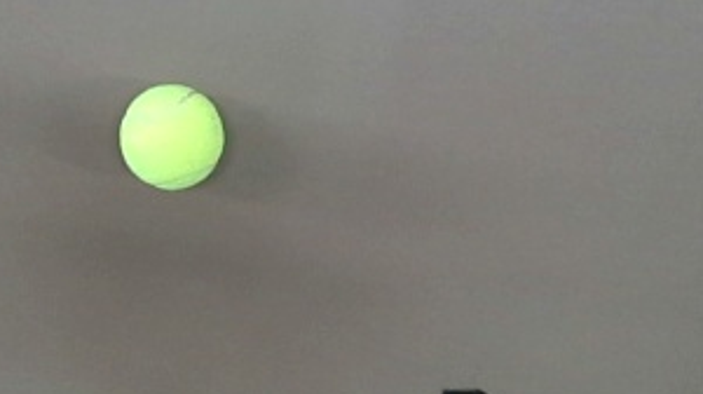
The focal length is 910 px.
<question>Teleop here, how wide is the tennis ball at x=169, y=127 so I can set the jaws?
A: 64 millimetres
B: 99 millimetres</question>
<answer>A: 64 millimetres</answer>
<question>Compute the depth of the tennis ball at x=169, y=127 in camera coordinates.
A: 556 millimetres
B: 337 millimetres</question>
<answer>A: 556 millimetres</answer>
